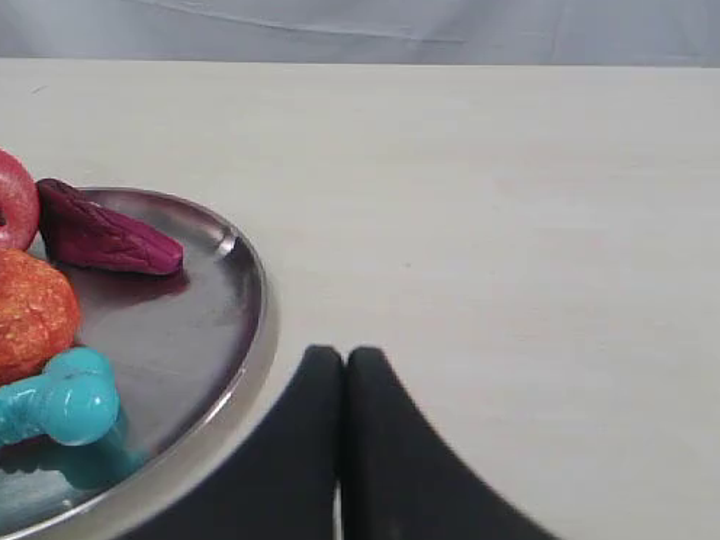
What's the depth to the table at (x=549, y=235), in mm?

460 mm

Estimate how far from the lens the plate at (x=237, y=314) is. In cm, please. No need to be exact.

40 cm

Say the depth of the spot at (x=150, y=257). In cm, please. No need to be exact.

42 cm

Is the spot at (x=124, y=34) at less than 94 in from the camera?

yes

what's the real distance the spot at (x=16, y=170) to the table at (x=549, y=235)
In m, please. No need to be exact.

0.33 m

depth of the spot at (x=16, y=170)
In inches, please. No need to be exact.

16 in

